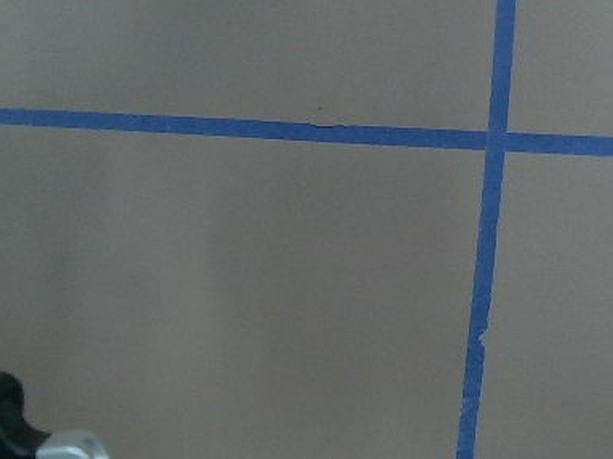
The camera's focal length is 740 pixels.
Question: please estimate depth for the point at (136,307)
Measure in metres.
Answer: The camera is 0.442 metres from the point at (136,307).

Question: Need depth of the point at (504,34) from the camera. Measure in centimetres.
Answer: About 38.6 centimetres.

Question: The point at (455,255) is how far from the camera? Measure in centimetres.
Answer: Approximately 38.7 centimetres.

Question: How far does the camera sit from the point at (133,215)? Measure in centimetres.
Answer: The depth is 44.5 centimetres.

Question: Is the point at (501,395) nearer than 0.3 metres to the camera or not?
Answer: No.

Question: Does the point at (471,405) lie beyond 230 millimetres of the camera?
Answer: Yes.

